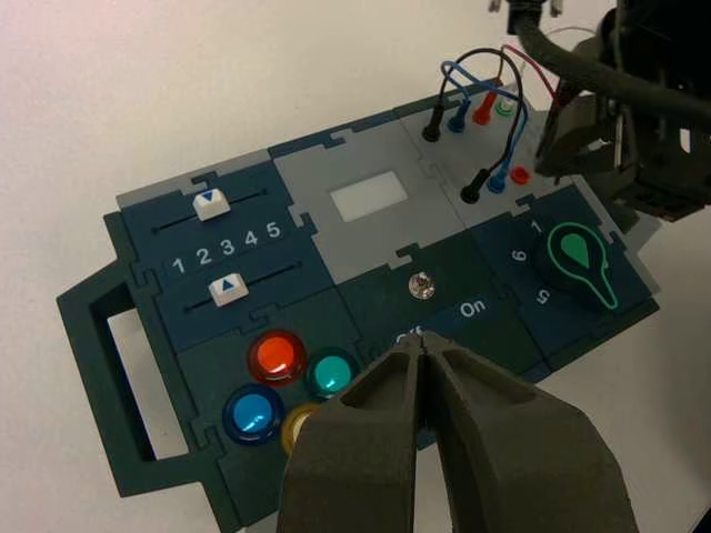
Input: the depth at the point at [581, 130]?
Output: approx. 22.8 cm
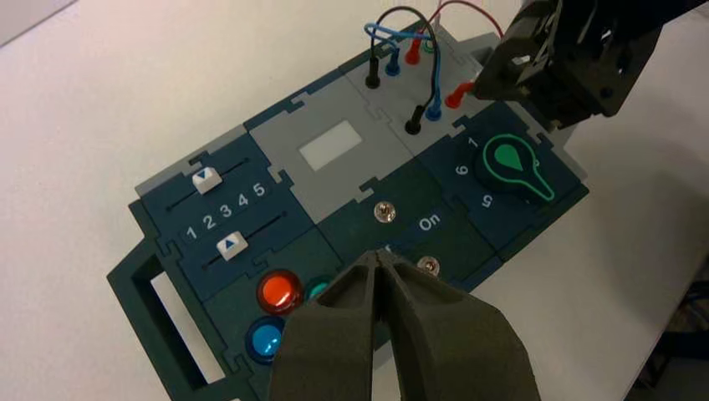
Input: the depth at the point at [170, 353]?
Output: approx. 24.8 cm
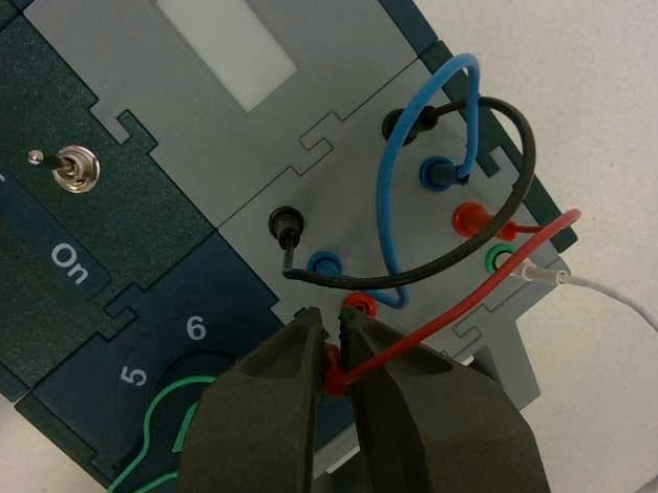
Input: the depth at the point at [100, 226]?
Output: approx. 16.1 cm
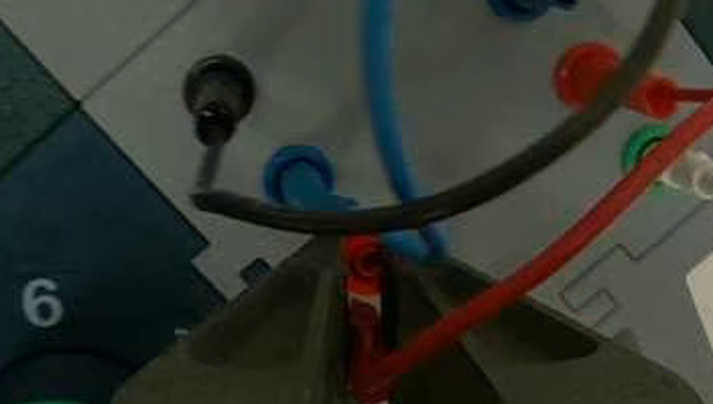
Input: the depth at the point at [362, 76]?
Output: approx. 16.4 cm
